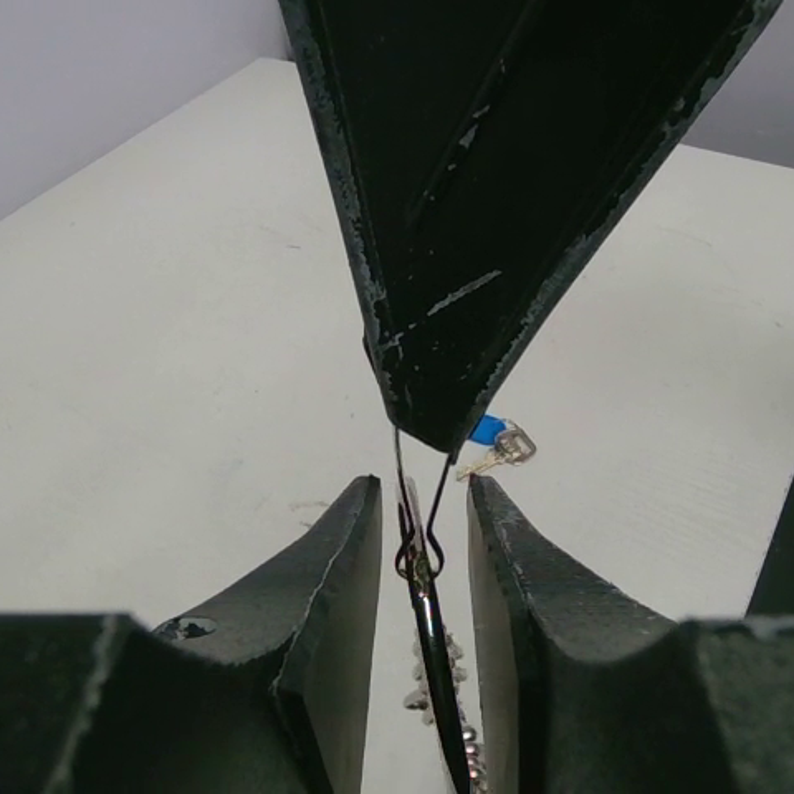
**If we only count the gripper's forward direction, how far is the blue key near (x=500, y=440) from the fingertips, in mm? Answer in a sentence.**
The forward distance from the fingertips along the tool axis to the blue key near (x=500, y=440) is 187 millimeters.

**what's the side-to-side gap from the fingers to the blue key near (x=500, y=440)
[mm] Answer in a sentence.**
The left-right offset of the blue key near (x=500, y=440) with respect to the end effector is 41 millimeters to the right.

